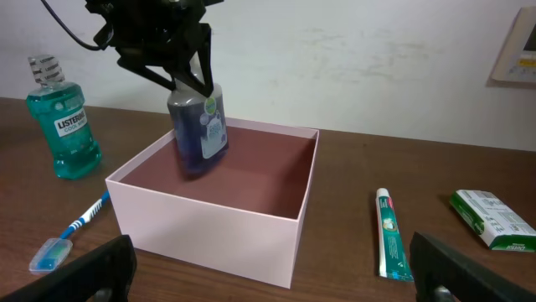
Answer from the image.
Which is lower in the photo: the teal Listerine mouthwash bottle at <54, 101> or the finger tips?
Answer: The finger tips.
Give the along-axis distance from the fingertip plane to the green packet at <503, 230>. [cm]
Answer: 17.8 cm.
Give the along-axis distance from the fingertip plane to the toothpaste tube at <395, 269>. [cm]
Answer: 13.5 cm.
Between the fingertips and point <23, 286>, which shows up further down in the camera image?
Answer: Point <23, 286>.
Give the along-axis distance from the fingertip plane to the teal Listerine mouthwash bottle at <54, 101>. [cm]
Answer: 28.4 cm.
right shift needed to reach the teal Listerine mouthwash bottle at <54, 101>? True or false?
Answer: False.
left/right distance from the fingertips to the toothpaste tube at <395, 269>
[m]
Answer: Right: 0.136 m.
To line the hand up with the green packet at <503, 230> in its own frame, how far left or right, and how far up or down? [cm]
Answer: Right: 27.8 cm, then down: 14.5 cm.
